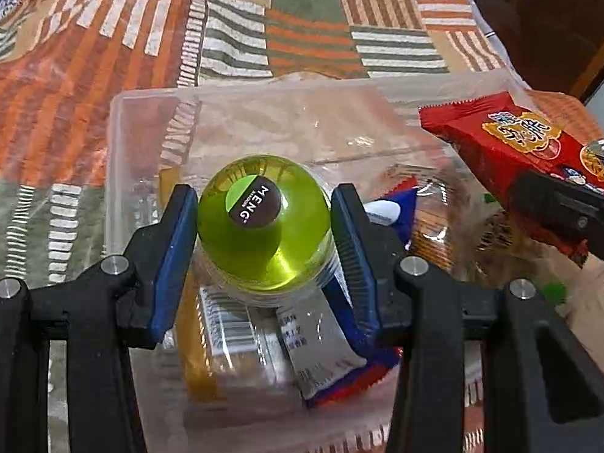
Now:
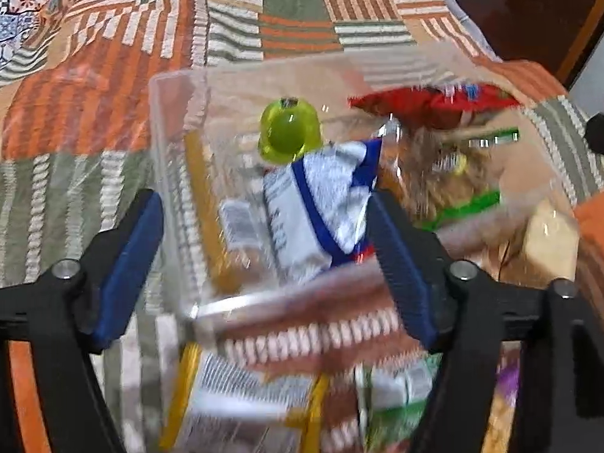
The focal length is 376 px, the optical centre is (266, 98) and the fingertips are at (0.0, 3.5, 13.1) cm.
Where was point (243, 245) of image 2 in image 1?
[231, 352]
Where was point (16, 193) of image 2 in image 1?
out of view
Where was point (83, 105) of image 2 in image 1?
[37, 115]
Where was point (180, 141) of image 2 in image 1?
[154, 178]
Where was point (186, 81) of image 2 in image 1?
[167, 102]
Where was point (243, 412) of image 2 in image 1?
out of view
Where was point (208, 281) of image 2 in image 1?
[184, 390]
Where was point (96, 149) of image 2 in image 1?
[47, 178]
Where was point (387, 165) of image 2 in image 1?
[428, 235]
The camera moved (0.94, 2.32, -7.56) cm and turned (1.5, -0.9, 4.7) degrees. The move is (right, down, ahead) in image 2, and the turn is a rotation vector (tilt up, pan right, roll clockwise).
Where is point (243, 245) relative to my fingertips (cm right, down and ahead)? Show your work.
Same point in image 1: (231, 352)
Lens distortion: too large to triangulate
Estimated depth: about 20.2 cm
Right of the camera: about -1.4 cm
Down from the camera: about 8.4 cm
Offset = (right, down, depth) - fingertips = (-1.4, 8.4, 20.2) - (0.0, 3.5, 13.1) = (-1.4, 4.9, 7.1) cm
Would the fingertips close on that exact spot? no
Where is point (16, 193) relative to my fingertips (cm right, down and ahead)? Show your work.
Same point in image 1: out of view, so can't triangulate
Estimated depth: about 24.4 cm
Right of the camera: about -20.0 cm
Down from the camera: about 7.6 cm
Offset = (right, down, depth) - fingertips = (-20.0, 7.6, 24.4) - (0.0, 3.5, 13.1) = (-20.0, 4.1, 11.3) cm
Would the fingertips close on that exact spot? no
